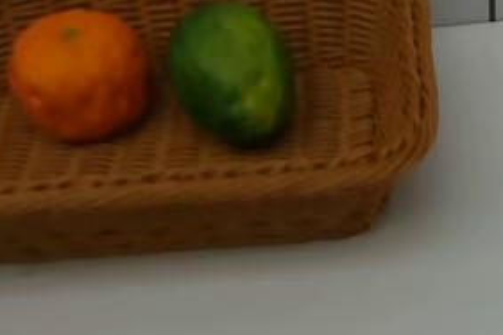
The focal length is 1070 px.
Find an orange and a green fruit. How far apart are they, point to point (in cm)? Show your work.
Orange: at (76, 74), depth ≈ 56.8 cm
Green fruit: at (231, 65), depth ≈ 55.7 cm
Offset across the image ≈ 8.3 cm
Depth offset = 56.8 - 55.7 = 1.1 cm
Straight-line distance = √(offset across the image² + depth offset²) = √(8.3² + 1.1²) = 8.4 cm
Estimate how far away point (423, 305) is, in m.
0.502
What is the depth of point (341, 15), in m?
0.622
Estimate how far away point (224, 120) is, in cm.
56.2
